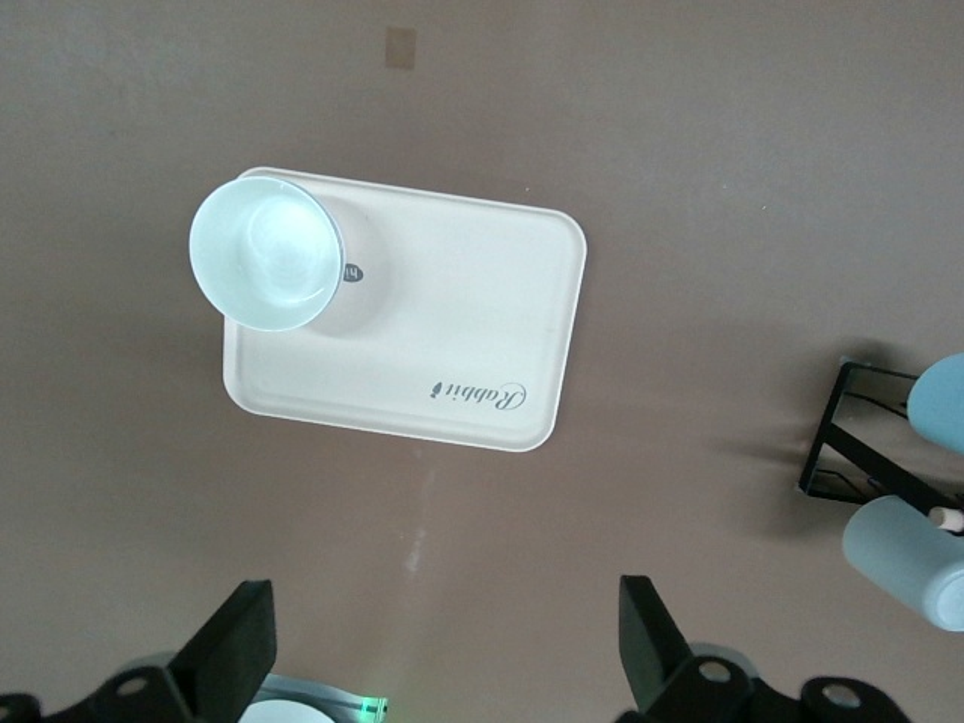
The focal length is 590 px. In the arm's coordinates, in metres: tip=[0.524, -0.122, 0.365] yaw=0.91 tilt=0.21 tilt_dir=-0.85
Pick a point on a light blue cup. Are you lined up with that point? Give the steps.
Light blue cup: pixel (265, 244)
Spot straight below the gripper: (490, 317)
Error right in the picture ≈ -0.188 m
Error up in the picture ≈ 0.068 m
Picture right, in the arm's axes = (cos(yaw), sin(yaw)) = (cos(0.91), sin(0.91)) = (0.614, 0.790)
Picture up, in the arm's axes = (-sin(yaw), cos(yaw)) = (-0.790, 0.614)
Move = error right × picture right + error up × picture up = -0.188 × (0.614, 0.790) + 0.068 × (-0.790, 0.614) = (-0.169, -0.107) m
New position = tip + move = (0.524, -0.122) + (-0.169, -0.107) = (0.355, -0.229) m
Distance to move = √((-0.169)² + (-0.107)²) = 0.200 m
Lined up (within 0.02 m)? 0.200 ≥ 0.02, so no
